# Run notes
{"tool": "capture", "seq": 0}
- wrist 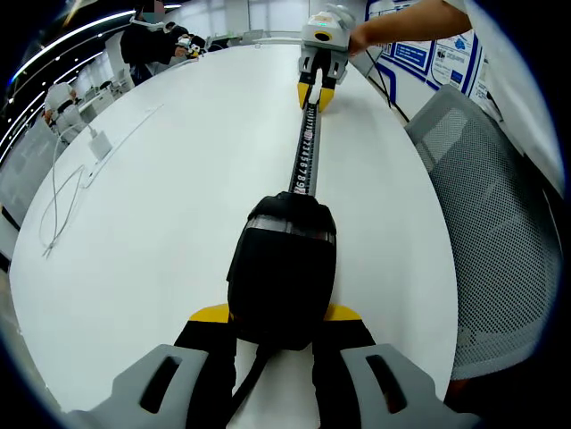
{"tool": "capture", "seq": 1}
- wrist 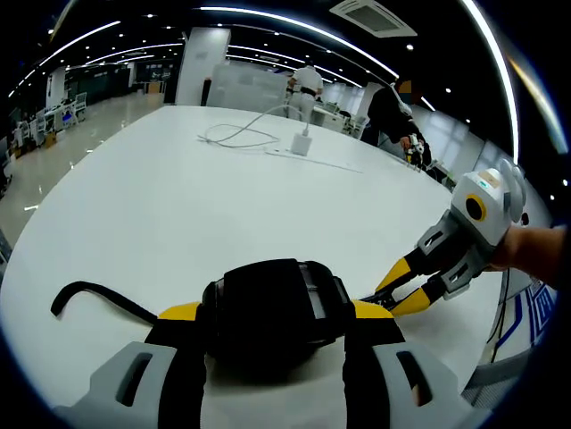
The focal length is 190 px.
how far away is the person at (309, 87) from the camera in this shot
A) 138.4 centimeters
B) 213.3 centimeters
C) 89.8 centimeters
B

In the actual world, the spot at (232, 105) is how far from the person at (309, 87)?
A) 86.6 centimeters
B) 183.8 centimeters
B

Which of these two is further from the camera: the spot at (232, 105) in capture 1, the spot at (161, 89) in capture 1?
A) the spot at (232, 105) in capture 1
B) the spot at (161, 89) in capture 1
B

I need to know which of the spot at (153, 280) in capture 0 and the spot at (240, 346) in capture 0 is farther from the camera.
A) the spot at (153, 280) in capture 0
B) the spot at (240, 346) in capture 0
A

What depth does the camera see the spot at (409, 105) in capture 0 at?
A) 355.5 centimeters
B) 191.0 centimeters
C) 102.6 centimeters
B

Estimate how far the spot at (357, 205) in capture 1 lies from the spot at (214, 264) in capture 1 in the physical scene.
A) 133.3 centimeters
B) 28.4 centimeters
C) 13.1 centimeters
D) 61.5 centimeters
B

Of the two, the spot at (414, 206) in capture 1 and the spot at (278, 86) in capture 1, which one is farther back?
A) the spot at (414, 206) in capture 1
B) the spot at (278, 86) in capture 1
B

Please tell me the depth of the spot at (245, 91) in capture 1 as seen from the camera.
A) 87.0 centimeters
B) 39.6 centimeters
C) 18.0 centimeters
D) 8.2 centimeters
A

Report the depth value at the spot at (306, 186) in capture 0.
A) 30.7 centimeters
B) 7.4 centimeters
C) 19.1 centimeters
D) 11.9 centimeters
C

